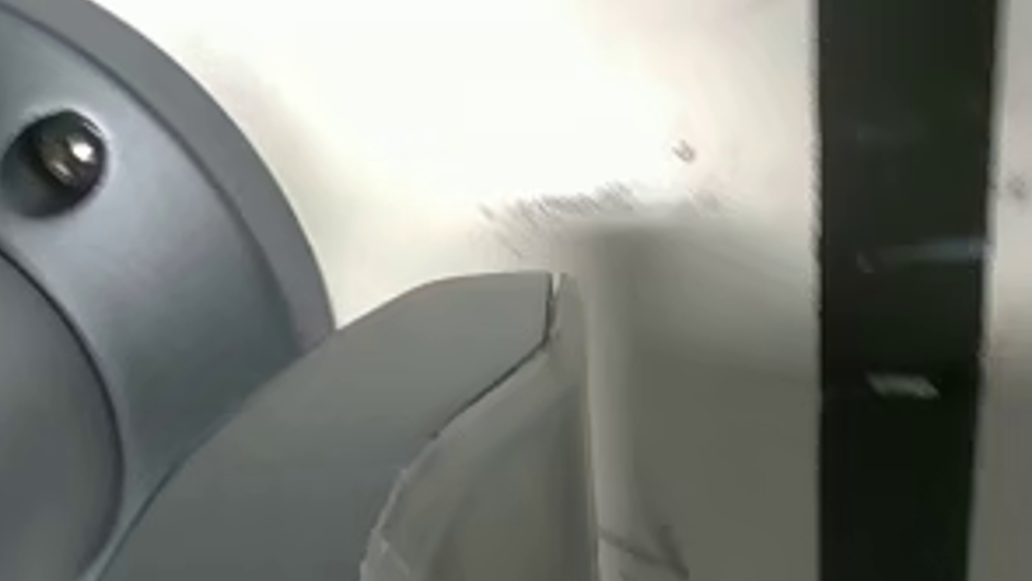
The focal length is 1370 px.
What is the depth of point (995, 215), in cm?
15.7
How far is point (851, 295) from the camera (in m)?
0.166
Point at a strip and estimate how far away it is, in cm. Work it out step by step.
Location: (907, 201)
Edges: (817, 206), (988, 216)
Apparent span = √((988 - 817)² + (216 - 206)²) = 171 px
Physical span ≈ 1.9 cm
Depth = focal length × physical span / apparent span = 1370 × 1.9 / 171 = 15.2 cm
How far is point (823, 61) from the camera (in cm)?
15.2
